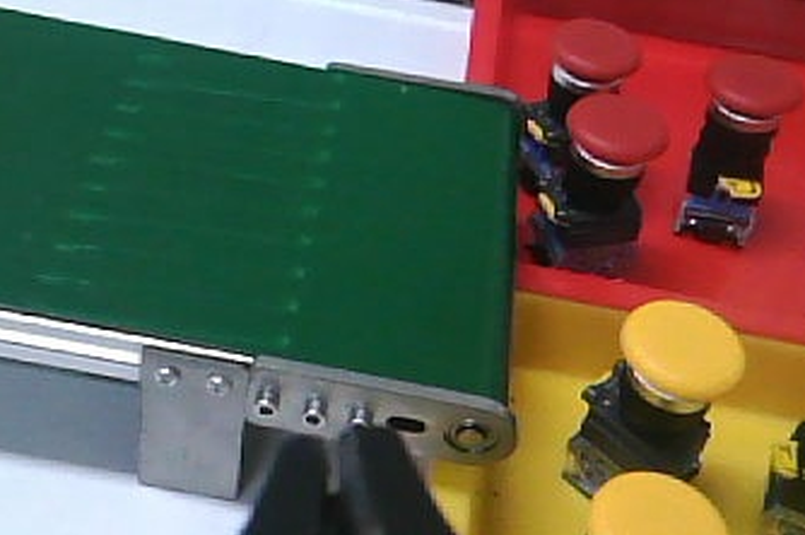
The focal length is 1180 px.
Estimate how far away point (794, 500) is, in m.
0.385
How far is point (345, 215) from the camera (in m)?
0.399
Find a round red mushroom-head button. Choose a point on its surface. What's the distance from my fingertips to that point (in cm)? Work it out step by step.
Where the fingertips would meet: at (362, 526), depth ≈ 11.7 cm
Round red mushroom-head button: at (755, 85), depth ≈ 46.8 cm
Forward = object depth - fingertip depth = 46.8 - 11.7 = 35.1 cm
Right of the fingertips ≈ 16.3 cm
Down from the fingertips ≈ -7.7 cm
Straight-line distance = √(forward² + right² + down²) = √(35.1² + 16.3² + (-7.7)²) = 39.5 cm
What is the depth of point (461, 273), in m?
0.385
